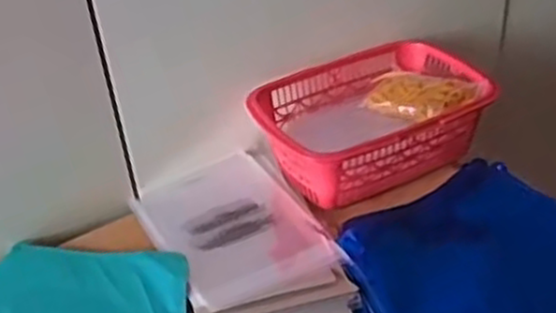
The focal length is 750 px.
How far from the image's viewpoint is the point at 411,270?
61.2 centimetres

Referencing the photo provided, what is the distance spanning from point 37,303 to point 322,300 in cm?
23.4

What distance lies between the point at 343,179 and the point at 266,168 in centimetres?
10.8

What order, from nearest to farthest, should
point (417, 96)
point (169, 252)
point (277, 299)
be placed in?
point (277, 299) → point (169, 252) → point (417, 96)

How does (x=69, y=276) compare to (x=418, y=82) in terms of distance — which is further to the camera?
(x=418, y=82)

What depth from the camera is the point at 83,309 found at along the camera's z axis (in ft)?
2.005

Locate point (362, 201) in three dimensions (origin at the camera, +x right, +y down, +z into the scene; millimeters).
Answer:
(77, 40, 689)

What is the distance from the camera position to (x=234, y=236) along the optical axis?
2.215 feet

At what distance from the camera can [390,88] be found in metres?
0.734

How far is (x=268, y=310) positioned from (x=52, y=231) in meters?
0.239

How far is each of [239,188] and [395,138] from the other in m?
0.163

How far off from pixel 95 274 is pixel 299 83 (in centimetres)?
27.1

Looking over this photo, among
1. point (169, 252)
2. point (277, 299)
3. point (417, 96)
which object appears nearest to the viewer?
point (277, 299)

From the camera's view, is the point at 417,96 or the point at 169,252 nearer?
the point at 169,252

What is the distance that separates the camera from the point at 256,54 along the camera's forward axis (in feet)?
2.753

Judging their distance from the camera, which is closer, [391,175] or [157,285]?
[157,285]

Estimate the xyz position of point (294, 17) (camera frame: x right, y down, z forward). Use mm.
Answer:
(18, -154, 829)

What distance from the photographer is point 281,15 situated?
827mm

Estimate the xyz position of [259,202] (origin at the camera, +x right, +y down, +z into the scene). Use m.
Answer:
(-0.017, 0.043, 0.713)

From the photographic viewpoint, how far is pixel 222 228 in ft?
2.226

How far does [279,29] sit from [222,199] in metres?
0.223

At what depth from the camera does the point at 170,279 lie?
62.5 cm

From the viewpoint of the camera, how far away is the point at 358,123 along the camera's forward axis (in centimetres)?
73.0
